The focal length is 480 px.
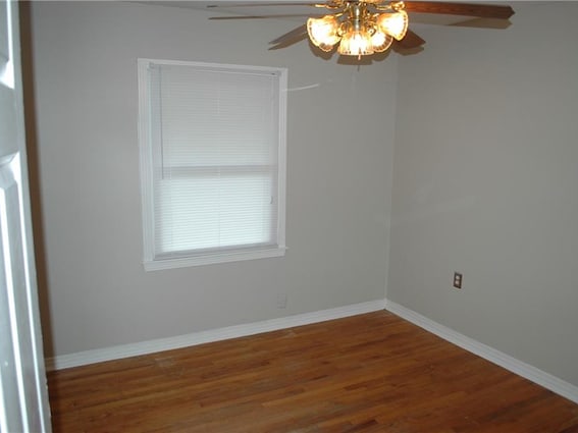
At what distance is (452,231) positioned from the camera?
3624mm

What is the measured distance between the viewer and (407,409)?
9.16ft

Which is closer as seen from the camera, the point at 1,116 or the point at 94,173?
the point at 1,116

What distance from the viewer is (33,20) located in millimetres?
2844

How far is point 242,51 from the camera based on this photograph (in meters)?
3.42

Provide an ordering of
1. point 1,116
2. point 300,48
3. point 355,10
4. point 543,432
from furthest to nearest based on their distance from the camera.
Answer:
point 300,48 → point 543,432 → point 355,10 → point 1,116

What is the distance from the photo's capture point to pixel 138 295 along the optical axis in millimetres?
3395

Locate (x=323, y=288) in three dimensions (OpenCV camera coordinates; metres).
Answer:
(0.30, 0.62, 4.07)

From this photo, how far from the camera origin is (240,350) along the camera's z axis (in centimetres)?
353

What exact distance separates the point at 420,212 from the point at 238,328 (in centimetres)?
174

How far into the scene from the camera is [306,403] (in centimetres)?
284

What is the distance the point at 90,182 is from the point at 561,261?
299 cm

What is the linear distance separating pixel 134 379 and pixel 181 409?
506 mm

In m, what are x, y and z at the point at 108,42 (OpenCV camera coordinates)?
(-1.13, -1.10, 3.04)

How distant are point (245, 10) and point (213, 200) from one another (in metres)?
1.32

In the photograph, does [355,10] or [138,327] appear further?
[138,327]

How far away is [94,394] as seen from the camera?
2927 mm

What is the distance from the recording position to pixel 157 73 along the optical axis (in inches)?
126

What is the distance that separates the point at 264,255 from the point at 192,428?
1.47m

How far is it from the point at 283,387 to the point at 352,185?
68.9 inches

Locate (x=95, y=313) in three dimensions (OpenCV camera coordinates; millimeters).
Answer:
(-1311, 656, 3282)

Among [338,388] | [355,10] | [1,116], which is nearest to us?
[1,116]

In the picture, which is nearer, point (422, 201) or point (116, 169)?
point (116, 169)
